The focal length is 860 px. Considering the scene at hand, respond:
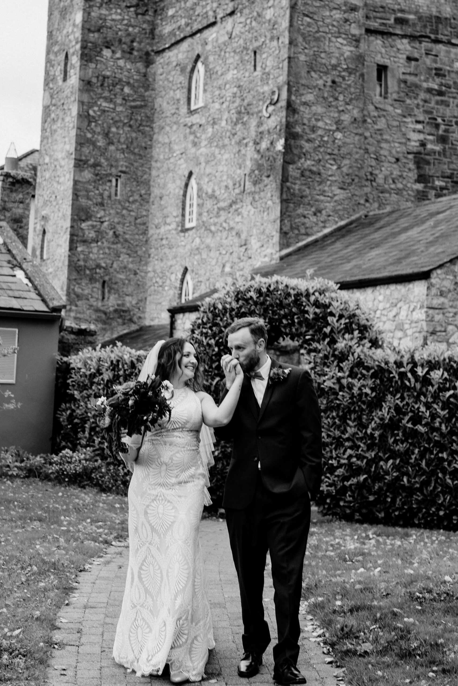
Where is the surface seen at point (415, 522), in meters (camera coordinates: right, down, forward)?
(2.50, 2.41, 11.46)

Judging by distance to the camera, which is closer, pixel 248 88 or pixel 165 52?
pixel 248 88

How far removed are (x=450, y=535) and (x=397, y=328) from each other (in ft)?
17.5

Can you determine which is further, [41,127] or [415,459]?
[41,127]

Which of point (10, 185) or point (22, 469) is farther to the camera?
point (10, 185)

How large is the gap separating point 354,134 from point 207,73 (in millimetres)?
5150

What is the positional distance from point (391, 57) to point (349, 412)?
14.3 metres

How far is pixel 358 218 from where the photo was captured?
2223 cm

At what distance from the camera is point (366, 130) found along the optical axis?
22797mm

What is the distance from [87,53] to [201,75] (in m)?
4.17

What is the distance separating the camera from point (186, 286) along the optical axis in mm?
26078

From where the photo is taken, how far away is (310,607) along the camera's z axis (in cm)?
690

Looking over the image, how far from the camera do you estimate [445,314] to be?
14.8 metres

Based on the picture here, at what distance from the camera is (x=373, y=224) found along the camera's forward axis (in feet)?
67.8

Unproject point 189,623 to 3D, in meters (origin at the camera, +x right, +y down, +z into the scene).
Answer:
(-0.25, 1.76, 5.36)

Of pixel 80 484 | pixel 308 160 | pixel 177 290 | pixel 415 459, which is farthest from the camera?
pixel 177 290

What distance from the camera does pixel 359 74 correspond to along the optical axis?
2250 centimetres

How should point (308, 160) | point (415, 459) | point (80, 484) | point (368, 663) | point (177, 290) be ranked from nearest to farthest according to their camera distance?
point (368, 663) → point (415, 459) → point (80, 484) → point (308, 160) → point (177, 290)

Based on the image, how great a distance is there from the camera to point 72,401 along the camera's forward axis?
16.9 metres

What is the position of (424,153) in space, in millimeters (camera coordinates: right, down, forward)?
(5359, -5180, 23453)

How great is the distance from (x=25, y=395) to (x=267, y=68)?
10869mm

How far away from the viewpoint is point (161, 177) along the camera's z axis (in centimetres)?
2727

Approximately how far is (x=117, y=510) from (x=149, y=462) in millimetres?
6933
